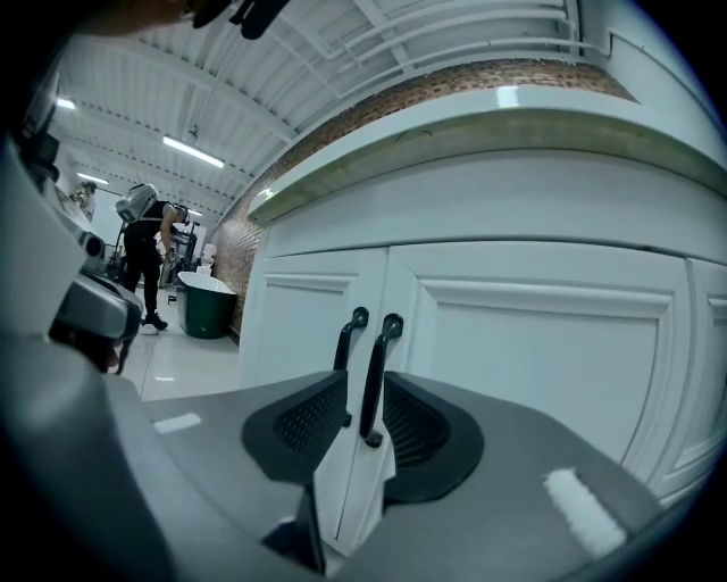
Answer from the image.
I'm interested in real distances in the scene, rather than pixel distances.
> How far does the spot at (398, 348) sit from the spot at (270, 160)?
Roughly 344 centimetres.
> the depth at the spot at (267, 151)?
Roughly 234 centimetres.
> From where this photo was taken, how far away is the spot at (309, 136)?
Roughly 155 centimetres.
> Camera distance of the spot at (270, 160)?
Roughly 225 centimetres.
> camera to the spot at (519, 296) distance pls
Roughly 9 centimetres.
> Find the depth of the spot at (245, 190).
Roughly 285 centimetres.
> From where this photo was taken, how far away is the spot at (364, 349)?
Roughly 15 centimetres.
